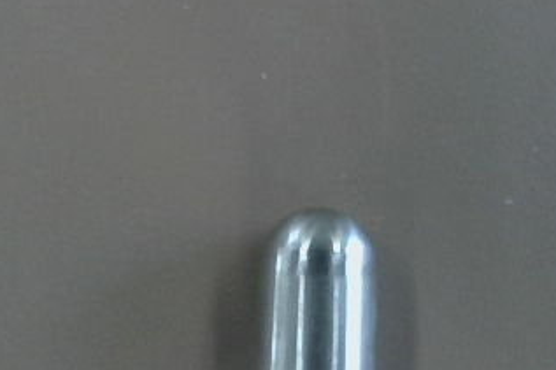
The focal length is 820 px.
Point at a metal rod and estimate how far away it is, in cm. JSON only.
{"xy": [318, 348], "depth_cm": 16.7}
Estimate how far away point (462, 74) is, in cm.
18.8
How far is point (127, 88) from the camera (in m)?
0.189
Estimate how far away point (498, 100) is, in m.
0.187
